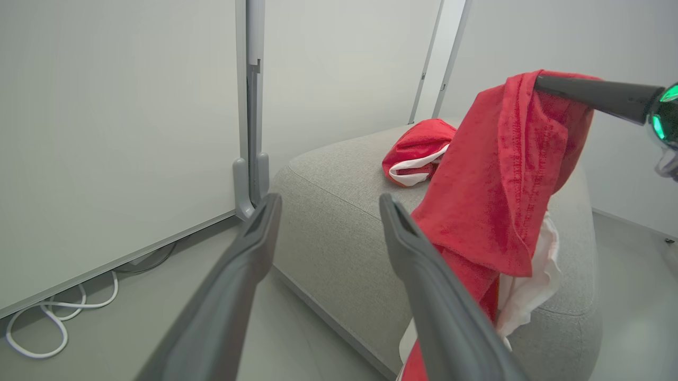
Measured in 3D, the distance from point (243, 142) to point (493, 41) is 1202 mm.
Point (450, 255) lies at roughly 229 mm from the camera.
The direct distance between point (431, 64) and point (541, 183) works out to 1365 mm.
